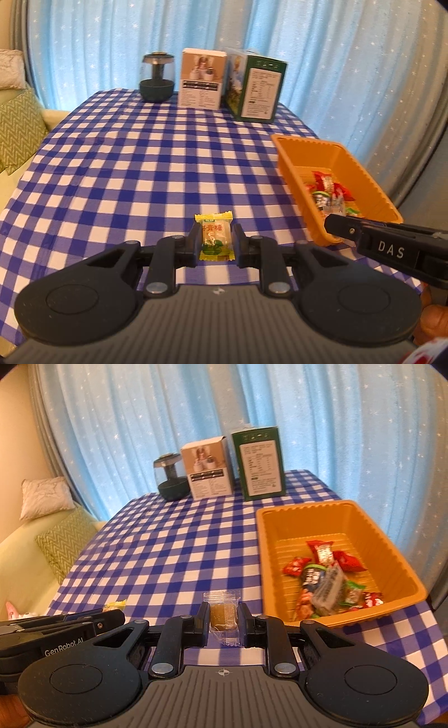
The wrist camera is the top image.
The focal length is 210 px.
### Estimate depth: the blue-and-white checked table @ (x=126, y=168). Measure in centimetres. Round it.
I'd estimate 38 cm.

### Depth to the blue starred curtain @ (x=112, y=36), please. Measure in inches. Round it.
About 30 in from the camera.

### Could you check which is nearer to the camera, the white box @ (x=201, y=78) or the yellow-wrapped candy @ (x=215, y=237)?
The yellow-wrapped candy.

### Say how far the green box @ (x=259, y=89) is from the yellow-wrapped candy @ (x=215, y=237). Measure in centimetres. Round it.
Roughly 52 cm in a straight line.

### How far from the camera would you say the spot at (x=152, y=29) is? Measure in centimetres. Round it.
Around 73 cm.

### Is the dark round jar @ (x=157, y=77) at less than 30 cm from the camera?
no

